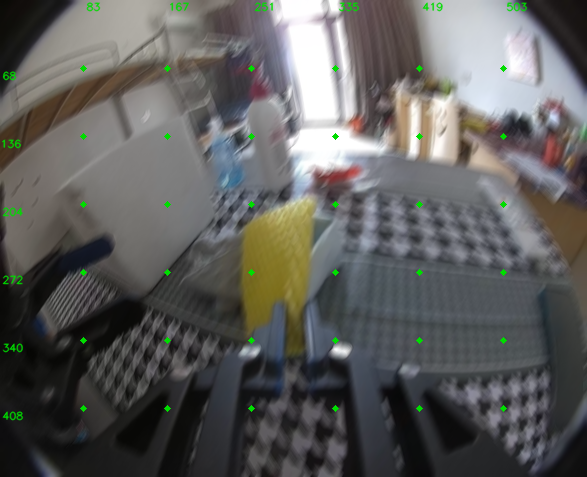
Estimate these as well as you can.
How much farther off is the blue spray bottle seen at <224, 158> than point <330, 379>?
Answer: About 29.3 cm.
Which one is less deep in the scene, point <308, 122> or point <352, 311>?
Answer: Point <352, 311>.
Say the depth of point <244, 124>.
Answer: About 266.2 cm.
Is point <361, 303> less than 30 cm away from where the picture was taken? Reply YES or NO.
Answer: YES.
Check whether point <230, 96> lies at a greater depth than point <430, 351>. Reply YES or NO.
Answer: YES.
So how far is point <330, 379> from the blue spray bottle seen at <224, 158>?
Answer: About 38.6 cm.
